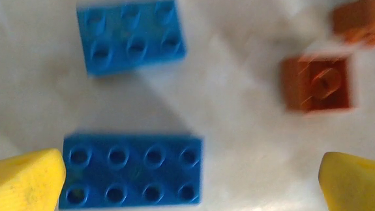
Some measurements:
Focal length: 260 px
(1) remaining end effector advance to the shorter blue lego at (129, 34) (cm)? Use a full sentence.
Solution: The forward distance from the fingertips along the approach axis to the shorter blue lego at (129, 34) is 4.5cm.
(2) need to line up on the long blue lego at (131, 171), how much each way
(in cm) Use a full sentence.
Solution: To point right at the long blue lego at (131, 171), I need to shift 2.6cm left and 1.5cm down.
(3) Let me know the depth of the long blue lego at (131, 171). (in cm) Use a full sentence.
Solution: In camera coordinates, the long blue lego at (131, 171) has a depth of 10.9cm.
(4) Align with the shorter blue lego at (129, 34): left or right? Use a full sentence.
Solution: Relative to the end effector, the shorter blue lego at (129, 34) falls on the left.
